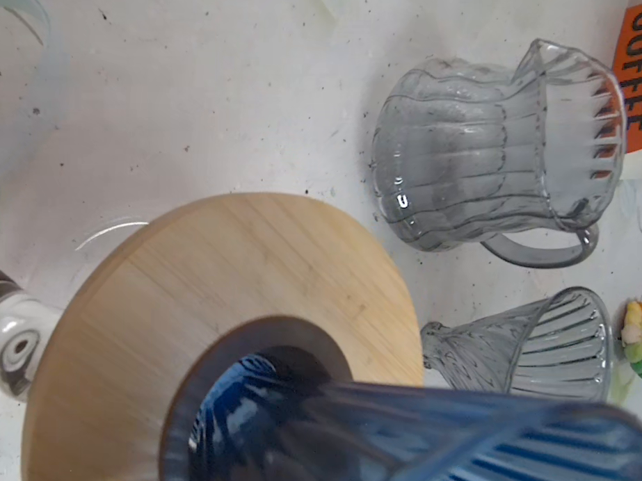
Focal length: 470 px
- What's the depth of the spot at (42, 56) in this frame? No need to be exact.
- That's 18 centimetres.
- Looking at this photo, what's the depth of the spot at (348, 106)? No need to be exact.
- 30 centimetres or so.
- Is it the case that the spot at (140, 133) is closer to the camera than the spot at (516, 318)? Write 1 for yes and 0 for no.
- 1
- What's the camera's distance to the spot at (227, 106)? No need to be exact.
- Looks like 24 centimetres.
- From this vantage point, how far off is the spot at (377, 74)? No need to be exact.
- Looks like 31 centimetres.
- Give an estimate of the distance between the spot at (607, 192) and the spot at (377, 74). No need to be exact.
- Around 13 centimetres.
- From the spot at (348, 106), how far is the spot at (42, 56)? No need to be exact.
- Straight line: 17 centimetres.
